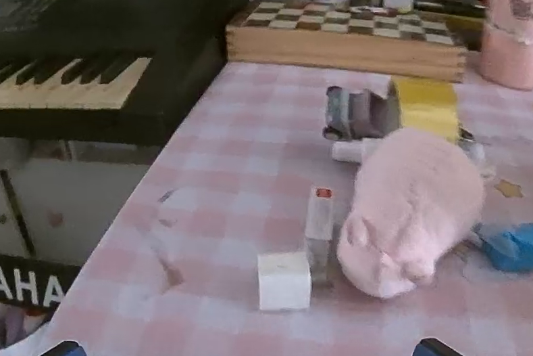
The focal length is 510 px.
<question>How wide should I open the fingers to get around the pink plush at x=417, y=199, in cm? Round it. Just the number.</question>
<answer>7</answer>
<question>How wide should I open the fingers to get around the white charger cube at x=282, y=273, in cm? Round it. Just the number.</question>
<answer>3</answer>
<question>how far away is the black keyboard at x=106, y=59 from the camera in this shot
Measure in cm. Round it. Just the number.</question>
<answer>57</answer>
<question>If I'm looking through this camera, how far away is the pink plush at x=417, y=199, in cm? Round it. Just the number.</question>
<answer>26</answer>
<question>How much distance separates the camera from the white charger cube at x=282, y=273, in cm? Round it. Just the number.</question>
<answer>28</answer>
